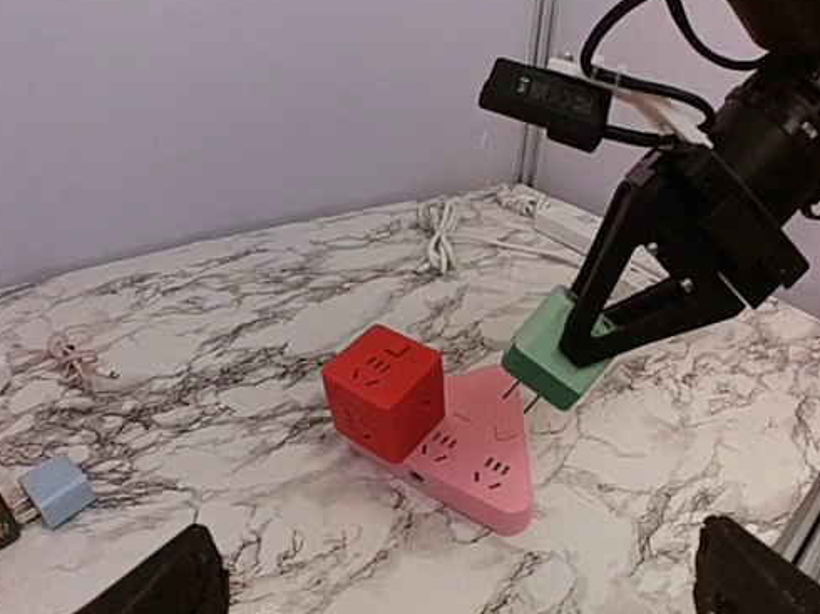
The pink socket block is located 277 mm from the end effector's fingertips.
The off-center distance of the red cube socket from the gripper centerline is 44 mm to the left.
